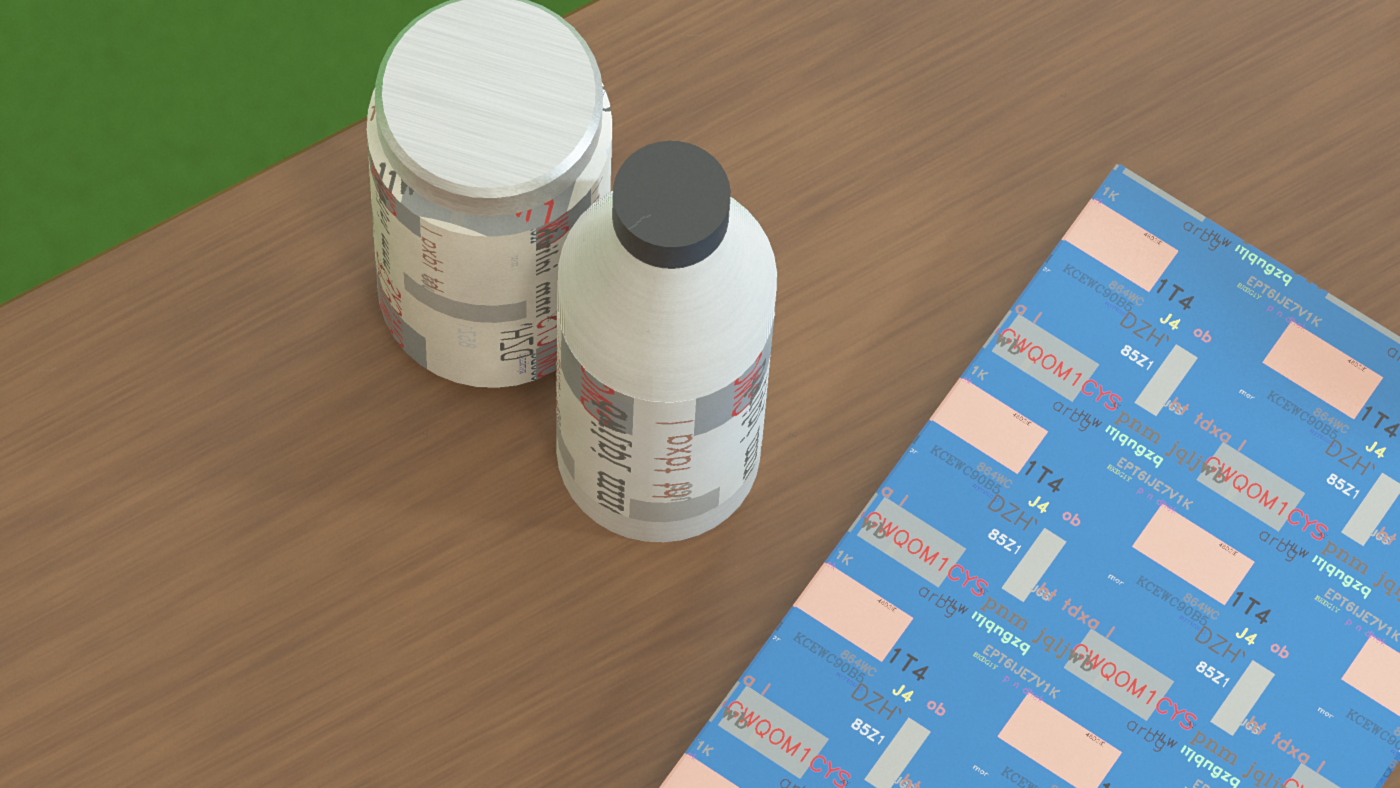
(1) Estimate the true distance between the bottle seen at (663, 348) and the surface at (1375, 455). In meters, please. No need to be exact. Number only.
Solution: 0.2
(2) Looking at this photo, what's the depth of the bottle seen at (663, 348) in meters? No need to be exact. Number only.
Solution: 1.4
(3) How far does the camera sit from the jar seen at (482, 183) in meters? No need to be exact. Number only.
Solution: 1.4
